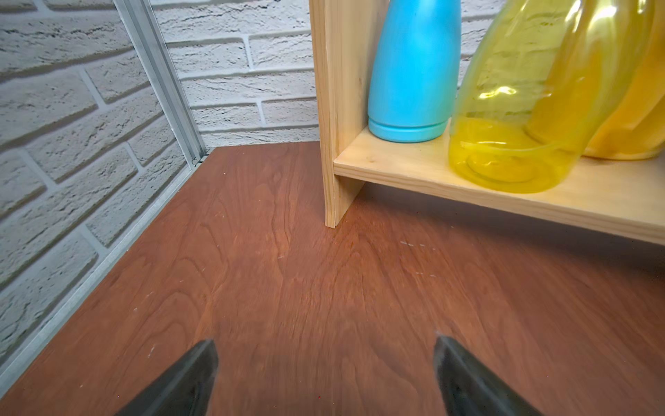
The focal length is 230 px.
Before grasping the blue pump sprayer, should you move the gripper right? (Y/N) Y
Work out how far the translucent yellow spray bottle at <548, 78> is from the camera's viewpoint. Reply in plain English. The z-distance from the camera to the translucent yellow spray bottle at <548, 78> is 12.9 cm.
In camera terms, does the TCP go up or down to point at the blue pump sprayer? Reply in plain English. For the jaws to point directly at the blue pump sprayer, the camera frame direction is up.
Do I correct left or right to get aligned with the translucent yellow spray bottle at <548, 78>? Reply in plain English. To reach the translucent yellow spray bottle at <548, 78>, the hand has to go right.
how far ahead of the gripper tips is the blue pump sprayer along its axis
Reply in plain English. In the pointing direction, the distance still to close between the jaws and the blue pump sprayer is 16.7 cm.
